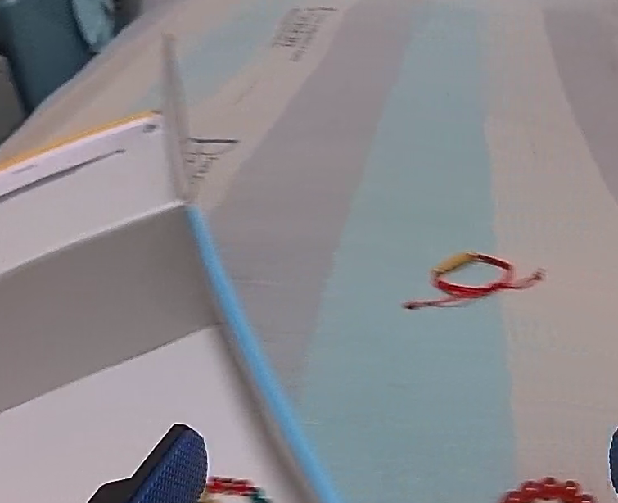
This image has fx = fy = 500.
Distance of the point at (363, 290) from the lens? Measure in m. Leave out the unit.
0.418
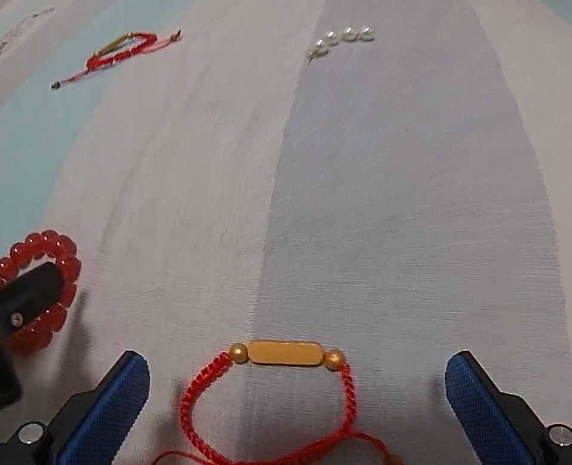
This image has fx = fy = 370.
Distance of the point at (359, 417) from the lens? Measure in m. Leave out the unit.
0.125
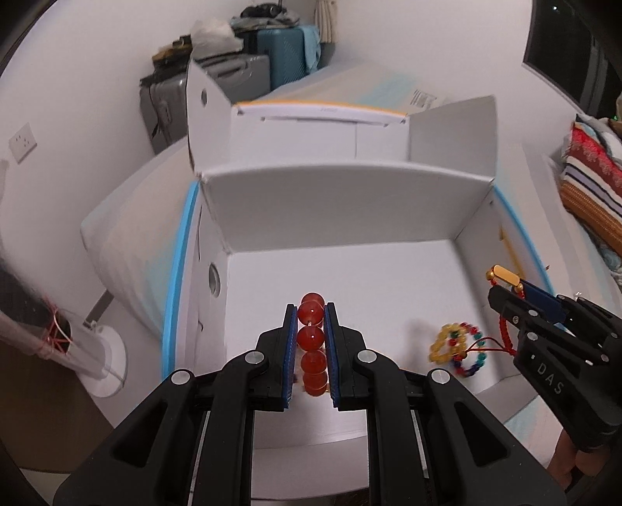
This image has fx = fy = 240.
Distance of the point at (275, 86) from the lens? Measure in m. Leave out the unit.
0.795
